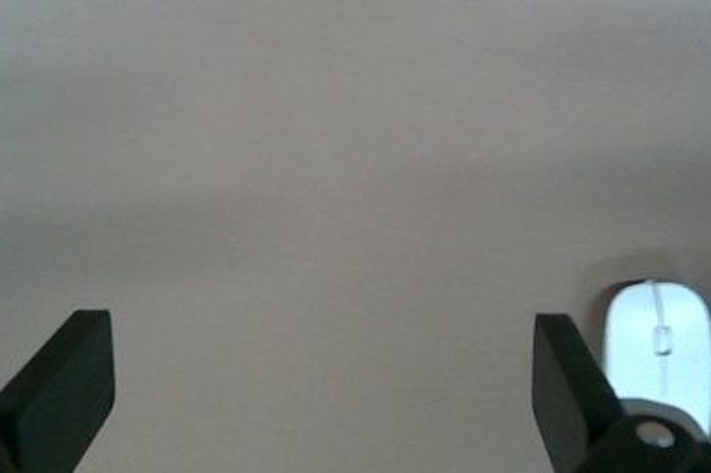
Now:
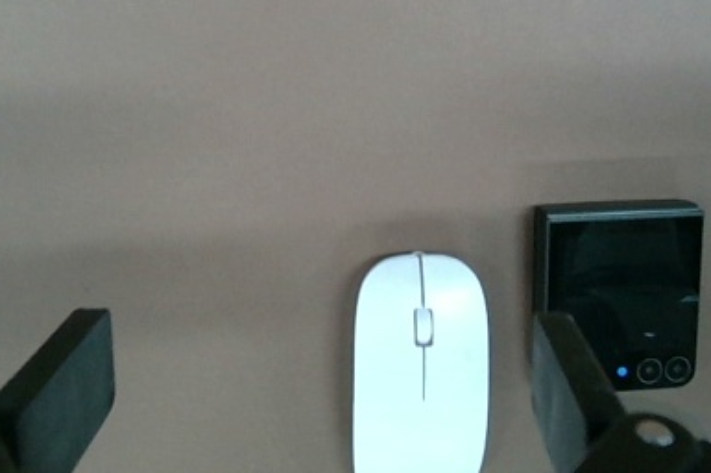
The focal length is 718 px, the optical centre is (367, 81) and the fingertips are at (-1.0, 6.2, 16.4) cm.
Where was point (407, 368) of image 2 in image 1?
[650, 372]
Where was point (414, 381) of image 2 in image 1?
[655, 382]
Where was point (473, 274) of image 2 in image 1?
[698, 298]
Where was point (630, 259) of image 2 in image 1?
out of view
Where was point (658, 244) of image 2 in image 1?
out of view
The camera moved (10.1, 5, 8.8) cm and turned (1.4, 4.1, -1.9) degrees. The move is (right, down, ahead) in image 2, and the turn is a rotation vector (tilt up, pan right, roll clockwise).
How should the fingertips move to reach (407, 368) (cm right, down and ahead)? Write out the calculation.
Match in image 1: (650, 372)
Lens distortion: small
Corrected for the turn = (650, 372) rotated by (-1.4, -4.1, 1.9) degrees = (585, 393)
Parallax in x = 585 - 407 = 178 px
Pixels from centre = 585 - 367 = 218 px
Depth = (focal length * move right - pixels from centre * move ahead) / parallax = (718 * 10.1 - 218 * 8.8) / 178 = (7251.8 - 1918.4) / 178 = 5333.4 / 178 = 30.0 cm
Right of the camera = (x - centre x) * depth / focal length = (407 - 367) * 30.0 / 718 = 1.7 cm
Down from the camera = (y - centre y) * depth / focal length = (368 - 81) * 30.0 / 718 = 12.0 cm
Offset = (right, down, depth) - fingertips = (1.7, 12.0, 30.0) - (-1.0, 6.2, 16.4) = (2.7, 5.8, 13.6) cm
If I closed now, would that point be between the fingertips? no
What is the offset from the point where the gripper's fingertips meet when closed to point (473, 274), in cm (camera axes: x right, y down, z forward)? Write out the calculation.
Match in image 1: (698, 298)
Lens distortion: small
Corrected for the turn = (698, 298) rotated by (-1.4, -4.1, 1.9) degrees = (632, 320)
Parallax in x = 632 - 473 = 159 px
Pixels from centre = 632 - 367 = 265 px
Depth = (focal length * move right - pixels from centre * move ahead) / parallax = (718 * 10.1 - 265 * 8.8) / 159 = (7251.8 - 2332) / 159 = 4919.8 / 159 = 30.9 cm
Right of the camera = (x - centre x) * depth / focal length = (473 - 367) * 30.9 / 718 = 4.6 cm
Down from the camera = (y - centre y) * depth / focal length = (274 - 81) * 30.9 / 718 = 8.3 cm
Offset = (right, down, depth) - fingertips = (4.6, 8.3, 30.9) - (-1.0, 6.2, 16.4) = (5.6, 2.1, 14.5) cm
If I closed now, would that point be between the fingertips? no
